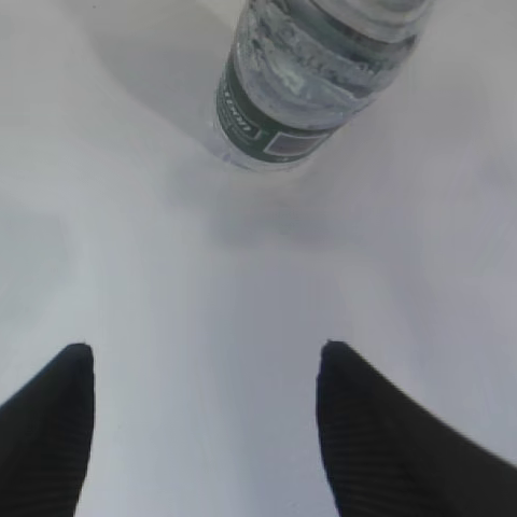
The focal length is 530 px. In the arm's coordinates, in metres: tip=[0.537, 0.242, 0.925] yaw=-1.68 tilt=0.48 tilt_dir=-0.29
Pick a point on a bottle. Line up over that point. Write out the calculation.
Bottle: at (309, 61)
Going straight down, the gripper lands at: (175, 334)
Error right in the picture ~ 0.034 m
Error up in the picture ~ 0.090 m
Picture right, in the arm's axes = (cos(yaw), sin(yaw)) = (cos(-1.68), sin(-1.68)) = (-0.109, -0.994)
Picture up, in the arm's axes = (-sin(yaw), cos(yaw)) = (0.994, -0.109)
Move = error right * picture right + error up * picture up = 0.034 * (-0.109, -0.994) + 0.090 * (0.994, -0.109) = (0.086, -0.044) m
Goal = tip + move = (0.537, 0.242) + (0.086, -0.044) = (0.623, 0.198) m
Distance to move = sqrt(0.086**2 + (-0.044)**2) = 0.097 m
Lined up already (within 0.02 m)? 0.097 >= 0.02, so no
